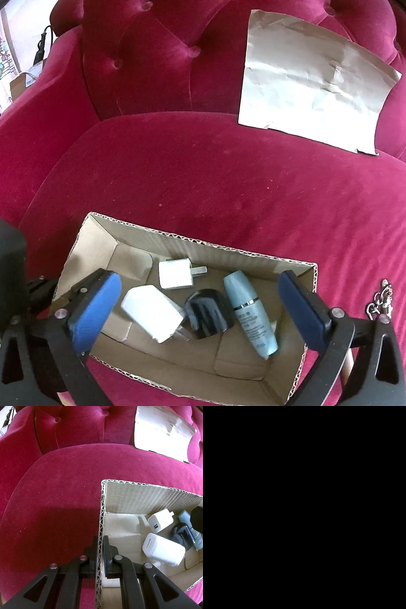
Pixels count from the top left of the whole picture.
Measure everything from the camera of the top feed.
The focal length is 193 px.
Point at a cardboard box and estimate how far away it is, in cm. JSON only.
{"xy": [191, 242], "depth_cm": 14.6}
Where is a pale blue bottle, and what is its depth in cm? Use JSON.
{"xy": [249, 312], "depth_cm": 14.5}
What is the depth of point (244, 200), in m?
0.234
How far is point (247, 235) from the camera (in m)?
0.212
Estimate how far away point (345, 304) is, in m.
0.157
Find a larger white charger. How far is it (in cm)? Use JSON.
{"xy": [152, 312], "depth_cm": 14.6}
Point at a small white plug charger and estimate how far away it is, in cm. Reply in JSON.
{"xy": [176, 275], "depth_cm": 17.0}
